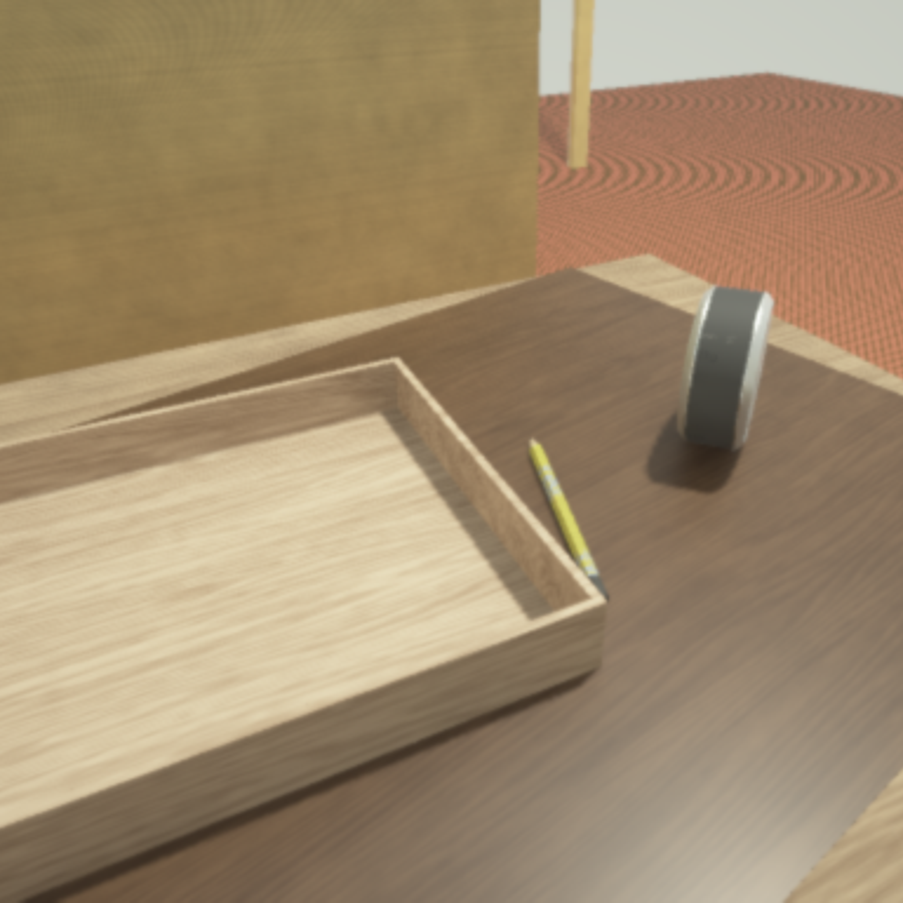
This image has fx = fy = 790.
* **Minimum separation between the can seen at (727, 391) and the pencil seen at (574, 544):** 7.1 cm
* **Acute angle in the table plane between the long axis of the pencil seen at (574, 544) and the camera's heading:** 7 degrees
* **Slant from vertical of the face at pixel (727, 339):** 46 degrees
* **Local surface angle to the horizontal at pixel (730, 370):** 65 degrees
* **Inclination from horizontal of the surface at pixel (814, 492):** 0 degrees
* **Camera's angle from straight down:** 57 degrees
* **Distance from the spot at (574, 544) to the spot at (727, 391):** 11.0 cm
